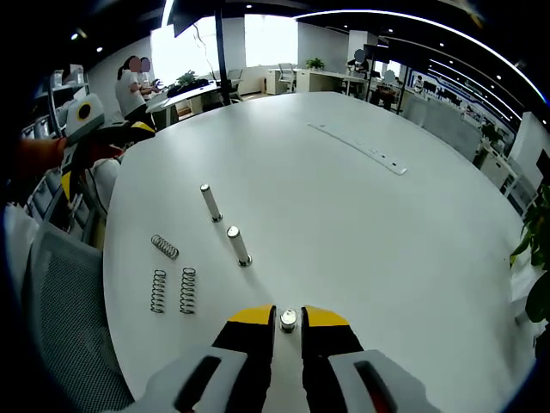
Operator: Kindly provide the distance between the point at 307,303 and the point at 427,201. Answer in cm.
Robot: 30.4 centimetres
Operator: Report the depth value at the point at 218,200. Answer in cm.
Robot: 27.1 centimetres
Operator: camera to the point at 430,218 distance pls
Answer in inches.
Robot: 9.8 inches
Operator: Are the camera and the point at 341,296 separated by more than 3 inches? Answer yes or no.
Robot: yes
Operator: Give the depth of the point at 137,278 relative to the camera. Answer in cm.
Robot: 18.1 centimetres
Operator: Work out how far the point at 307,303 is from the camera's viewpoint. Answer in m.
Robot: 0.175 metres
